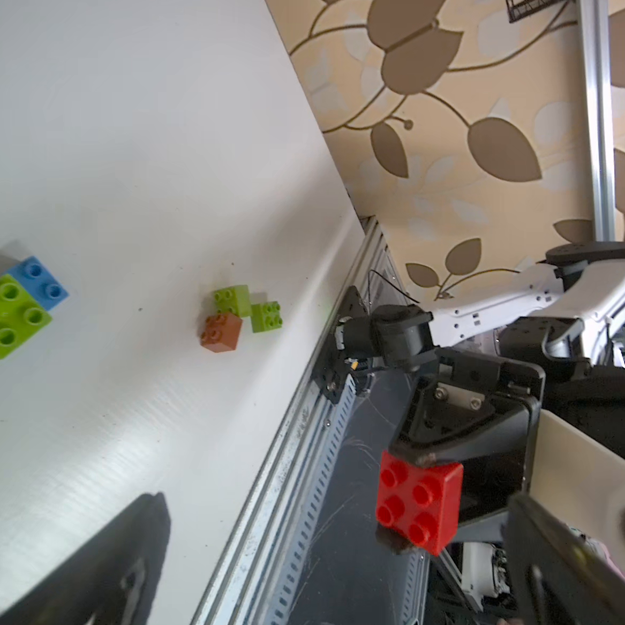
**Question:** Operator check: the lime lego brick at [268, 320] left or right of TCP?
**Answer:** Hmm, left.

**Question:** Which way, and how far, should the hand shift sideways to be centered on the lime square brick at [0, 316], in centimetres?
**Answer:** About 17.6 centimetres to the left, I think.

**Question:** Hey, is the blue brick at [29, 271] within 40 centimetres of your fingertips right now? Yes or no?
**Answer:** yes

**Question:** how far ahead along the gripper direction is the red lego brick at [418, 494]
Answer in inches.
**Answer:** Around 1.6 inches forward.

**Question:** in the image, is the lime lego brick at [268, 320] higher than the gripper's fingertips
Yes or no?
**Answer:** Yes.

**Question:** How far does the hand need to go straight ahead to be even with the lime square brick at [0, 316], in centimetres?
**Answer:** 10.4 centimetres in the pointing direction.

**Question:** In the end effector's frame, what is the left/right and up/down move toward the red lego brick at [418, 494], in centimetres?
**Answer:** It's 3.5 centimetres to the right and 4.8 centimetres down.

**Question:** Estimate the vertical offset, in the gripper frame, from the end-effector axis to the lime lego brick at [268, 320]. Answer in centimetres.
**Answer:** Move 11.0 centimetres down.

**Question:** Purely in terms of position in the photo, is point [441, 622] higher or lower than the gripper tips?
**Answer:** Point [441, 622] is lower in the photo.

